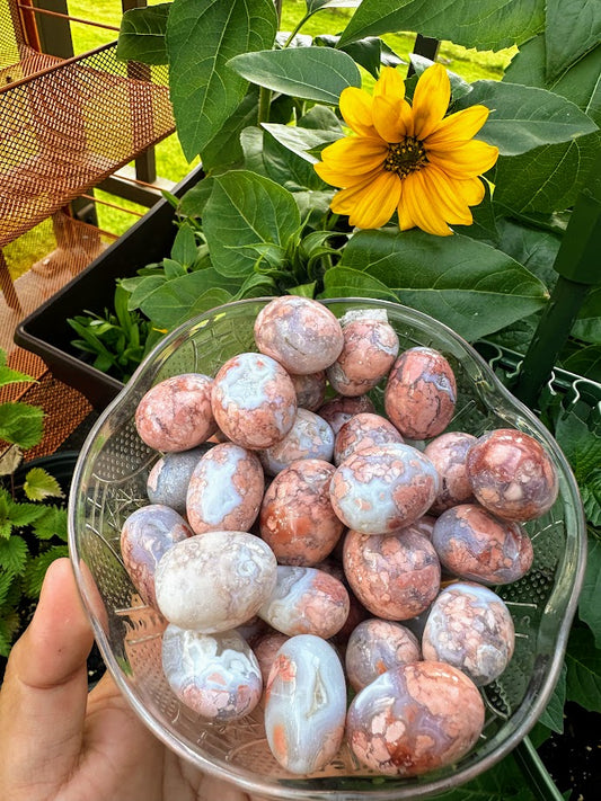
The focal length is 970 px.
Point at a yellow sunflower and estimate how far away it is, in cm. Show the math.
Pixel: (407, 157)
Endpoints: (321, 157), (497, 154)
Size in pixels = √((497 − 321)² + (157 − 154)²) = 176 px
Real size ≈ 9.8 cm
Depth = focal length × real size / size in pixels = 970 × 9.8 / 176 = 54.0 cm
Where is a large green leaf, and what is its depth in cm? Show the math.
Pixel: (448, 277)
Endpoints: (346, 246), (540, 306)
Size in pixels = √((540 − 346)² + (306 − 246)²) = 203 px
Real size ≈ 12.0 cm
Depth = focal length × real size / size in pixels = 970 × 12.0 / 203 = 57.3 cm
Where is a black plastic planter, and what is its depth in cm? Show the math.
Pixel: (98, 297)
Endpoints: (51, 370), (197, 167)
Size in pixels = √((197 − 51)² + (370 − 167)²) = 250 px
Real size ≈ 22.9 cm
Depth = focal length × real size / size in pixels = 970 × 22.9 / 250 = 88.9 cm
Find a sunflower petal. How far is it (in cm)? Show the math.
Pixel: (431, 100)
Endpoints: (421, 139), (439, 64)
Size in pixels = √((439 − 421)² + (139 − 64)²) = 77 px
Real size ≈ 4.1 cm
Depth = focal length × real size / size in pixels = 970 × 4.1 / 77 = 51.6 cm
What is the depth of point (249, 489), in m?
0.455
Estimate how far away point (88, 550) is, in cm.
45.6
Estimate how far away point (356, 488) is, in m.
0.430
